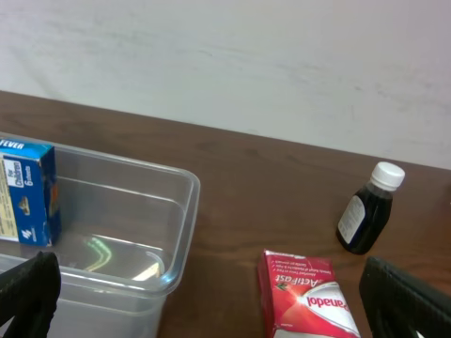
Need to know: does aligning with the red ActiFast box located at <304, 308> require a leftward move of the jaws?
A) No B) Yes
A
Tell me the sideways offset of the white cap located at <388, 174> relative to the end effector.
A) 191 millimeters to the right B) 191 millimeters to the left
A
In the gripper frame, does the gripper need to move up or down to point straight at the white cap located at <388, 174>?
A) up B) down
B
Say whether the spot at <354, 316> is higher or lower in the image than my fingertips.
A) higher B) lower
B
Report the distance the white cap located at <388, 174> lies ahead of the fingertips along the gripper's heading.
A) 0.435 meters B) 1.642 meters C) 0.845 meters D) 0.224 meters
D
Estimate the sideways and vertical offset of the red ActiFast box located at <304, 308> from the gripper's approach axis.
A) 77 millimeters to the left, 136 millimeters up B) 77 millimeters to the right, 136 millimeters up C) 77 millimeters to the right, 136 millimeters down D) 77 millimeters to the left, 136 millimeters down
C
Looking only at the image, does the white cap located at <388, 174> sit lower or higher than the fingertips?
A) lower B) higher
B
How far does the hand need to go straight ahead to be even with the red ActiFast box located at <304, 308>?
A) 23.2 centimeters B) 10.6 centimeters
B
